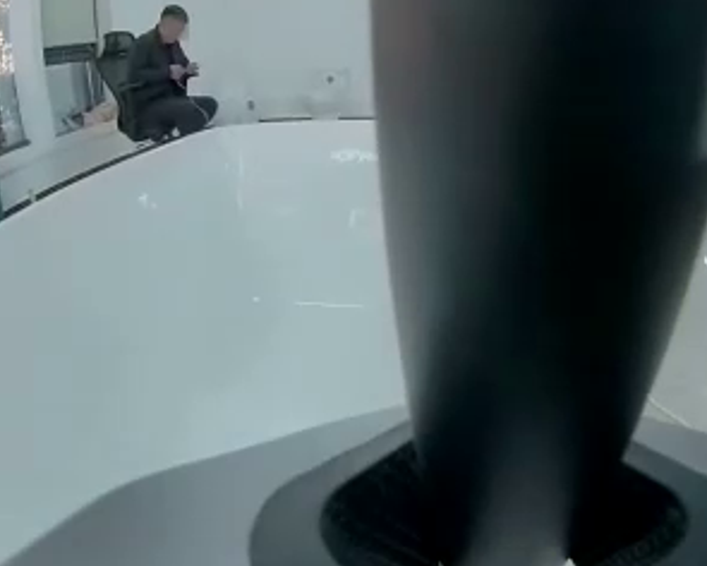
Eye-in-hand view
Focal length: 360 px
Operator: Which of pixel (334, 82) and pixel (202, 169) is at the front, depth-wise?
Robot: Pixel (202, 169)
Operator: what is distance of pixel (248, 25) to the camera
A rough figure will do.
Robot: About 367 centimetres
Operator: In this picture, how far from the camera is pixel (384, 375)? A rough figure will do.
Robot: About 84 centimetres
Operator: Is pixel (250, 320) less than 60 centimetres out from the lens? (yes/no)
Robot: No
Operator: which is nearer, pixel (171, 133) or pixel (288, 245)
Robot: Pixel (288, 245)
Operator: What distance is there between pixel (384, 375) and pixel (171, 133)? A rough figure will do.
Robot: About 254 centimetres
